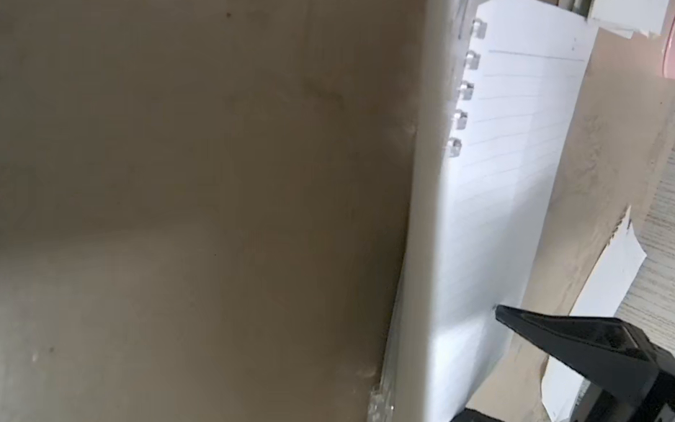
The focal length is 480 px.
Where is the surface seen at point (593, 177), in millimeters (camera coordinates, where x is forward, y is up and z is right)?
(358, 25, 204)

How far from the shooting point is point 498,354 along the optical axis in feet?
1.020

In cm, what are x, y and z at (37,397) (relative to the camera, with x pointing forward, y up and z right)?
(10.8, -3.5, -5.9)

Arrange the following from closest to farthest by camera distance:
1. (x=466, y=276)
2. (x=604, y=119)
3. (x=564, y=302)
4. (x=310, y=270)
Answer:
(x=310, y=270) → (x=466, y=276) → (x=604, y=119) → (x=564, y=302)

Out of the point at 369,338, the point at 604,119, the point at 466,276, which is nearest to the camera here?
the point at 369,338

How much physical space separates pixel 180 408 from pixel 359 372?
7.8 cm

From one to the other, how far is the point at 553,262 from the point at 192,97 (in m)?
0.316

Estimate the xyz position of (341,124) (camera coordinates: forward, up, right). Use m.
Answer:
(0.142, 0.024, 0.002)

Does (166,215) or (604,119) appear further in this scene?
(604,119)

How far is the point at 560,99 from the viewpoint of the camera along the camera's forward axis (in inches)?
9.62

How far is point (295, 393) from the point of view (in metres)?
0.169

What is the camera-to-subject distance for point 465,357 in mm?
263

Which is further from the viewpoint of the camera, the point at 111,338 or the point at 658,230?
the point at 658,230

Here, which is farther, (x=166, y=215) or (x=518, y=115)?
(x=518, y=115)

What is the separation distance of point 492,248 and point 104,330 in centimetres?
18.1

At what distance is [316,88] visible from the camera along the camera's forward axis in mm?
131

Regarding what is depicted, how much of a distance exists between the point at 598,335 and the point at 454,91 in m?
0.173

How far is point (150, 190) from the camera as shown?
0.109m

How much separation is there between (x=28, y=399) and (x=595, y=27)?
0.276 m

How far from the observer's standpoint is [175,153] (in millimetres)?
110

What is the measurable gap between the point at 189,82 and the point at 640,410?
260 mm

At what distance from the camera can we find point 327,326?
169 mm

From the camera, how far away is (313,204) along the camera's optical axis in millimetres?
144
